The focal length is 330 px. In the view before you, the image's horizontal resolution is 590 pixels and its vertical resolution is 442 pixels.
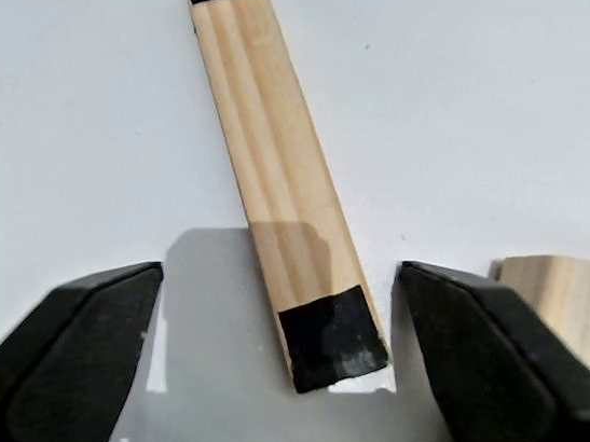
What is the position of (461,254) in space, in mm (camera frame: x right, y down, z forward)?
(54, 11, 109)

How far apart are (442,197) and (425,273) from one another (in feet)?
0.127

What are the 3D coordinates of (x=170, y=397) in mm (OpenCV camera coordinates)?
(-37, 53, 92)

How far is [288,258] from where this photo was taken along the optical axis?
0.093m

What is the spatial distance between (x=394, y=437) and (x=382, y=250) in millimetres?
55

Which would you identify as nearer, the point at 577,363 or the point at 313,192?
the point at 577,363

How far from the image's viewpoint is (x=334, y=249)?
94 mm

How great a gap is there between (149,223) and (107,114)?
4.4 centimetres

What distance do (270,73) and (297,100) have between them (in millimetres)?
13

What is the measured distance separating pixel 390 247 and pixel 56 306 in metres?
0.092

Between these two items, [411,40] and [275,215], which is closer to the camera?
[275,215]

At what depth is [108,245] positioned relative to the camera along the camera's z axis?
0.105 metres

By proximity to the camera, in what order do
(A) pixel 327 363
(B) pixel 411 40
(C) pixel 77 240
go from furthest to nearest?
(B) pixel 411 40 > (C) pixel 77 240 > (A) pixel 327 363

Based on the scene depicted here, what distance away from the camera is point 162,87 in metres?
0.122

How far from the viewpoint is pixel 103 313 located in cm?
6.9

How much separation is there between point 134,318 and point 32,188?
0.221 ft

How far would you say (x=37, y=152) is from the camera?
0.374ft

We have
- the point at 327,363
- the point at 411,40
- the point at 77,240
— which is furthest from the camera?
the point at 411,40

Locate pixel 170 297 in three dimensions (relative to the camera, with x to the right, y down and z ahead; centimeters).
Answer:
(-4.0, 2.4, 10.1)

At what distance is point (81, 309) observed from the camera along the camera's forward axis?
0.062 metres

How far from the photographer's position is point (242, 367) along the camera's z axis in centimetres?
9.6

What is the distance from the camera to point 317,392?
94 millimetres

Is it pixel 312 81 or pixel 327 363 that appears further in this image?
pixel 312 81
